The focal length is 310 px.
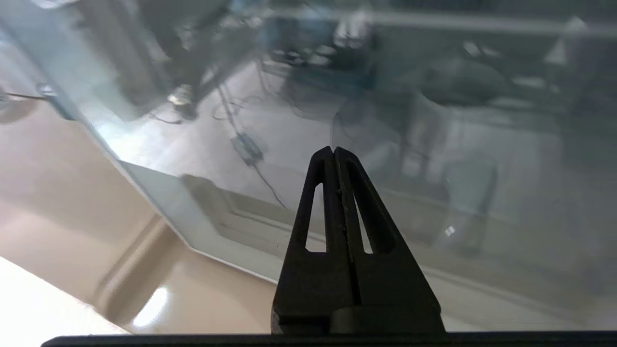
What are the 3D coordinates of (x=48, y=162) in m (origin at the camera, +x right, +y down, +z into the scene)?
(-0.399, -0.017, 0.477)

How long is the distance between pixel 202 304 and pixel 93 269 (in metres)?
0.138

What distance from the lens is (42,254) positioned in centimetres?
36.3

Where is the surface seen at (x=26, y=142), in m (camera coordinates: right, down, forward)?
(-0.470, -0.050, 0.518)

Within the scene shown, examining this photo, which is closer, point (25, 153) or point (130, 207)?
point (130, 207)

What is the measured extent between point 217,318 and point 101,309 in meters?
0.125

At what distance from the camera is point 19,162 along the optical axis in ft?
1.605

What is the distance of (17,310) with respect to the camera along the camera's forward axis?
324 mm

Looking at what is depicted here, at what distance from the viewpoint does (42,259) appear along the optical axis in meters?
0.358

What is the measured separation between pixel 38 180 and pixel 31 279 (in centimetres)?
17.7

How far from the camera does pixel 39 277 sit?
344 mm

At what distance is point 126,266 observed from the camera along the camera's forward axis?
0.332 meters

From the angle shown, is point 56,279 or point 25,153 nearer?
point 56,279

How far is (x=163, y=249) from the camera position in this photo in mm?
341

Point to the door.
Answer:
[434,144]

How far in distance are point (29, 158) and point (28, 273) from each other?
0.233 m

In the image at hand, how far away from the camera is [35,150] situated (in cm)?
50.3
